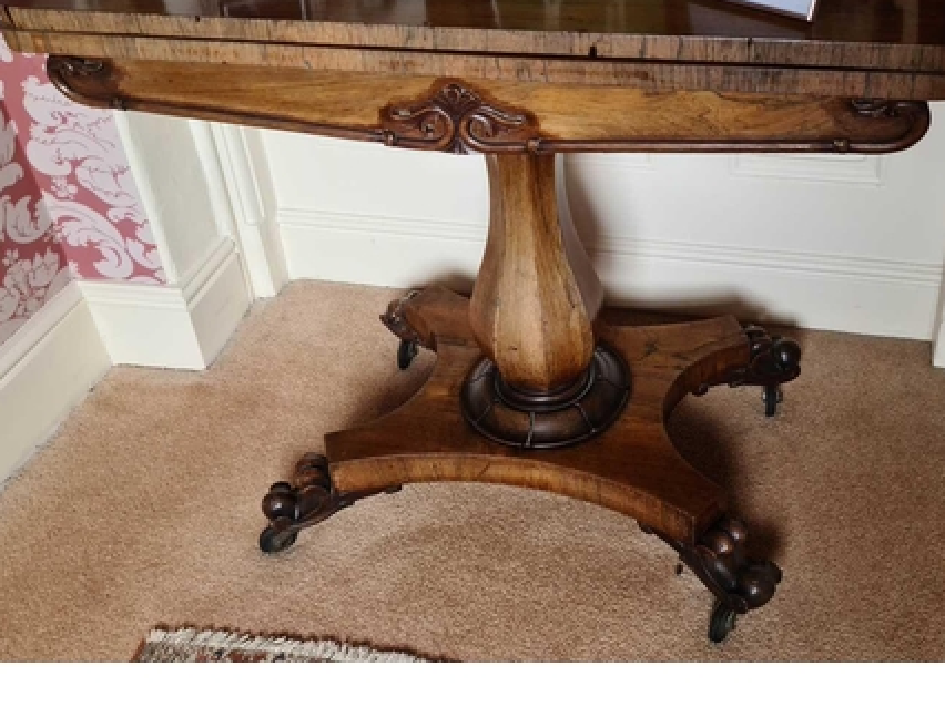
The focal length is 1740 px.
1. Which one is closer up, the table top at 511,45 or pixel 881,255?
table top at 511,45
2. the camera and the carved foot at 728,572 more than 400cm apart? Reply YES or NO.
NO
3. Pixel 158,7 is how far from the camera (cm)? Just the number.
162
4. How far back from the lens is pixel 529,16 (cm)? Just the number.
156
5. how far the carved foot at 728,572 from the table top at 511,45
[cm] Just the number.
62
6. I need the actual distance from pixel 478,111 to pixel 158,7, not the on-screen one. [cm] Just the number.
32
7. Please tell me the depth of pixel 478,111 as seen from the camera. [cm] Just the number.
161
